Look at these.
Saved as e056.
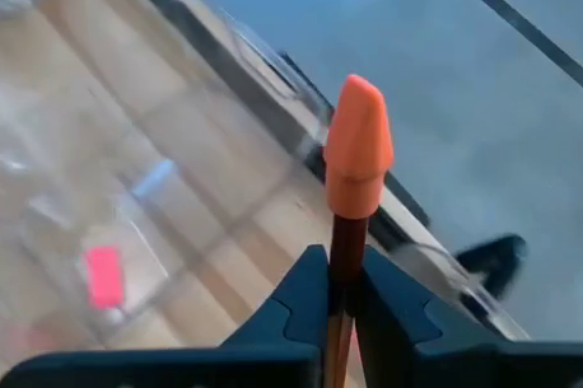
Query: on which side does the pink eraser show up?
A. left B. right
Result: A.
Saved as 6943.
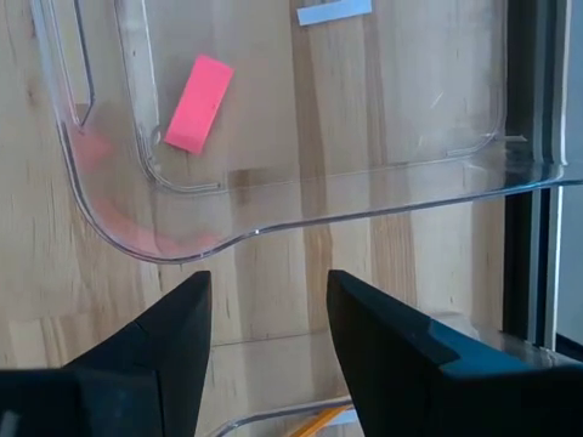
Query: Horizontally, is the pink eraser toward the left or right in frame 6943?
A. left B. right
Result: A.
